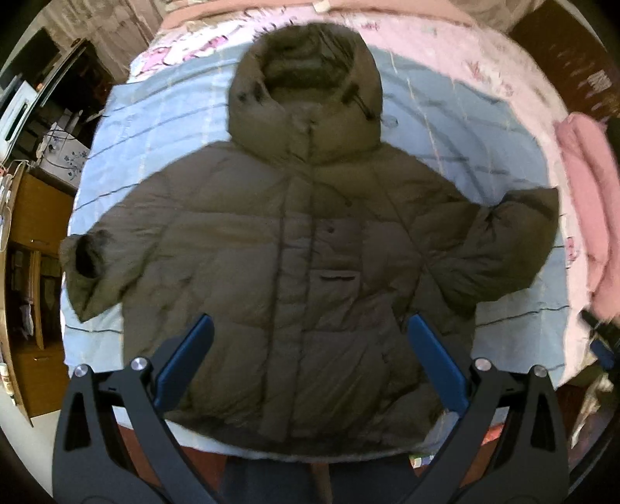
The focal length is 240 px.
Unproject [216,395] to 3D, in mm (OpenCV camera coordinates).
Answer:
(-141, 221, 288)

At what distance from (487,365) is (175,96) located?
0.715 m

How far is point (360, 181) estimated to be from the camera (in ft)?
1.204

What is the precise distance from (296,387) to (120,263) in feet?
1.169

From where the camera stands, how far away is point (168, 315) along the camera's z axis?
306 millimetres

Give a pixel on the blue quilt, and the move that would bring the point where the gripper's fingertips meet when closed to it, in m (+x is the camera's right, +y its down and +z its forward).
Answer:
(163,128), offset (-0.344, -0.316, 0.299)

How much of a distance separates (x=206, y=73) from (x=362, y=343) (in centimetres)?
70.0

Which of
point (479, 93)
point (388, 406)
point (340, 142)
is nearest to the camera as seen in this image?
point (388, 406)

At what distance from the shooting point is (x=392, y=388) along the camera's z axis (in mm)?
282

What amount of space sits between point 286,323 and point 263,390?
108 mm

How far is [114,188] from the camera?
40.7 centimetres

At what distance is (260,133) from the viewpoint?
1.141ft

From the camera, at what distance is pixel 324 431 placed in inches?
10.91

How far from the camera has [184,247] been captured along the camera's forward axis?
0.340m

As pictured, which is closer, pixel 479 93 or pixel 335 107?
pixel 335 107

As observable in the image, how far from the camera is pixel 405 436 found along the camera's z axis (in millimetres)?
255

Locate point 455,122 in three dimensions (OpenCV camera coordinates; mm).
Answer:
(331, -285, 409)

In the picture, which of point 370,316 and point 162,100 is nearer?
point 370,316
